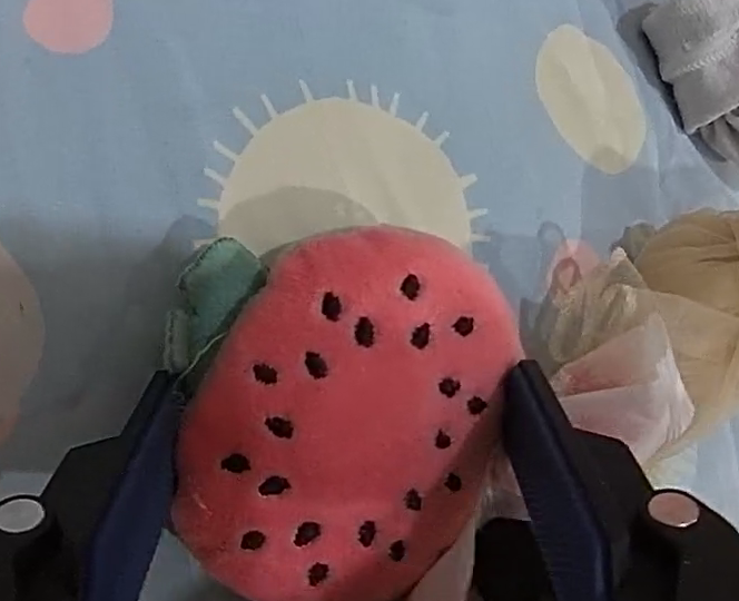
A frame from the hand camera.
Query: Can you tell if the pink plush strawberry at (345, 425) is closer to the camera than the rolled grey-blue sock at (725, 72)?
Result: Yes
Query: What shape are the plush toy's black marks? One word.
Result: Oval
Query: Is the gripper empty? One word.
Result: No
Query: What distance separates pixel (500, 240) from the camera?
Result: 162 millimetres.
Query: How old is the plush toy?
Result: The photo can't show how old the plush toy is.
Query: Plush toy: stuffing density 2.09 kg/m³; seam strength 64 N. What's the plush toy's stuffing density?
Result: The plush toy's stuffing density is 2.09 kg/m³.
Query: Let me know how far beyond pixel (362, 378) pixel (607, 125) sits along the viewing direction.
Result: 78 millimetres more distance.
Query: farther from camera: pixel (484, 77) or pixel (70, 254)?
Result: The more distant is pixel (484, 77).
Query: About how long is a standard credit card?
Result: About 8.6 cm
